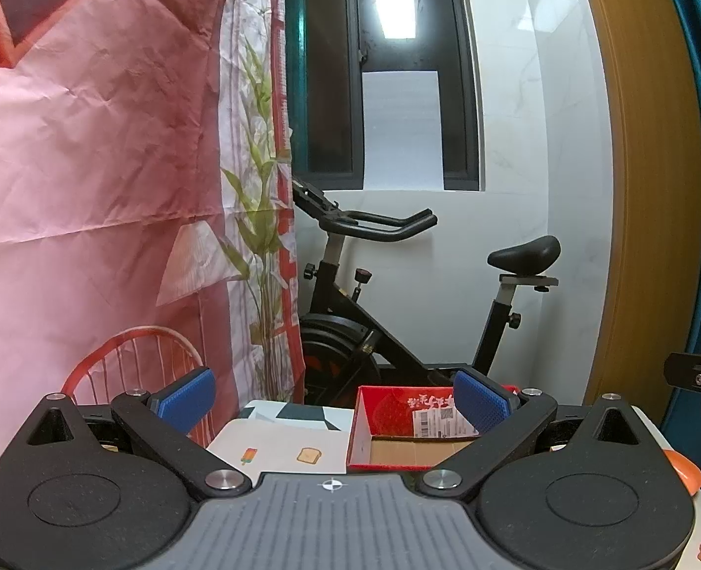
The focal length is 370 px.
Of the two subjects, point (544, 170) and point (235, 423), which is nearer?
point (235, 423)

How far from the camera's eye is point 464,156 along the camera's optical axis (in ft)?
4.657

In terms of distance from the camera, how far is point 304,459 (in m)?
0.635

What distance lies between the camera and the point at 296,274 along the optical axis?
1084mm

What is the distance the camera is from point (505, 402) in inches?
3.77

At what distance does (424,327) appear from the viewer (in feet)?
4.765

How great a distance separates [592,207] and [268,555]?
114.4 cm

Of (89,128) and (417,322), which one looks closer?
(89,128)

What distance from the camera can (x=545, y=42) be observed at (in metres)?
1.013

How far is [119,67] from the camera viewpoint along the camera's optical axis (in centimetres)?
35.0

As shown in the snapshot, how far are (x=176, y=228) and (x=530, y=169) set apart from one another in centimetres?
125.2

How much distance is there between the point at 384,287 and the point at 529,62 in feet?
3.613

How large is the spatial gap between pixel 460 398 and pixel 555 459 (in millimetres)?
68

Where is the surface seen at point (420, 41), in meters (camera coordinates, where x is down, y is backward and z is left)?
(-1.058, -1.336, -0.315)

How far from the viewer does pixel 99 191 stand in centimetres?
36.2

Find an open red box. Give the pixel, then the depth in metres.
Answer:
(403, 424), 0.668 metres

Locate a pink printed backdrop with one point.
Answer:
(92, 171)

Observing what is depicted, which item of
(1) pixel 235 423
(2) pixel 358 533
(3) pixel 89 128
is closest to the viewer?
(2) pixel 358 533

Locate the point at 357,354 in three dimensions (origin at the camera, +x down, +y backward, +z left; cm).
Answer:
(22.8, -120.4, -2.5)

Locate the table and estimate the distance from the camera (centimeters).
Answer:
[285, 439], 69.3 centimeters
